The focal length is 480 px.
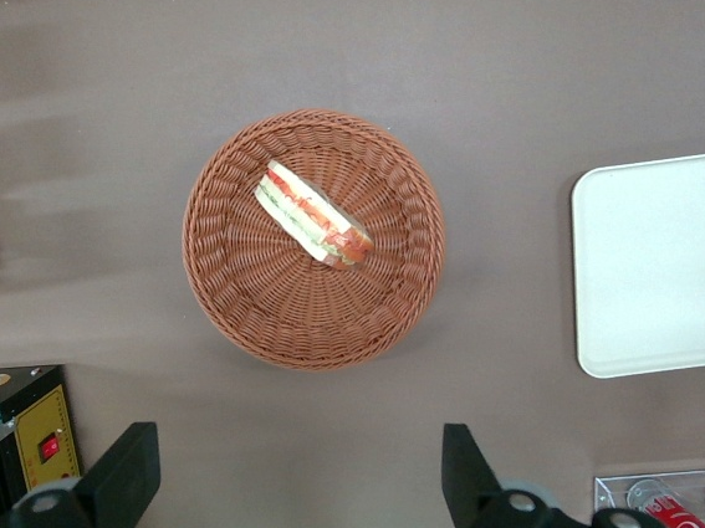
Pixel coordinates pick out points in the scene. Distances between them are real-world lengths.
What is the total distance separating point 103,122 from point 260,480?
0.502 metres

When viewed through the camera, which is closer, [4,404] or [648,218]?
[4,404]

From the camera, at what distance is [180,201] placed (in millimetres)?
584

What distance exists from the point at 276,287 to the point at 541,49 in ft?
1.363

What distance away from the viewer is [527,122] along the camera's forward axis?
575 millimetres

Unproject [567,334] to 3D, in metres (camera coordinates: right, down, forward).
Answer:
(0.275, 0.091, 0.621)

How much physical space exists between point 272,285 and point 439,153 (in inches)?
10.06

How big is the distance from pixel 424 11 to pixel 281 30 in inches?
6.44

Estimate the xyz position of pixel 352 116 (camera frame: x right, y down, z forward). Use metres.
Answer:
(0.000, -0.157, 0.515)

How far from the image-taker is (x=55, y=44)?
55.2 cm

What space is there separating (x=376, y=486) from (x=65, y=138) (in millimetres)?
597

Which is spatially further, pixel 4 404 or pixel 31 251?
pixel 31 251

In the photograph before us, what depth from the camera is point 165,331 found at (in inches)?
24.08

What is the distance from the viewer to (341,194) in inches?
22.35

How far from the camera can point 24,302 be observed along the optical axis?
60.2 centimetres

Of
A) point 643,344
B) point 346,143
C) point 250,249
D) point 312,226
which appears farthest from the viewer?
point 643,344

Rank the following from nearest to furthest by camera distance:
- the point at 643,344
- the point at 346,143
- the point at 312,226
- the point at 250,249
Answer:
1. the point at 312,226
2. the point at 346,143
3. the point at 250,249
4. the point at 643,344

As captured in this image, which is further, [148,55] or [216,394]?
[216,394]

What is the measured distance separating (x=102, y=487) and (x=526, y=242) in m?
0.566

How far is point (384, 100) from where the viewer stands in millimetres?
568

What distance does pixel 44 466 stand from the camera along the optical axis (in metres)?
0.553

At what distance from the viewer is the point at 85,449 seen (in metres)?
0.638

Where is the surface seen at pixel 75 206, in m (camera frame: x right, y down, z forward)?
(-0.341, -0.070, 0.583)
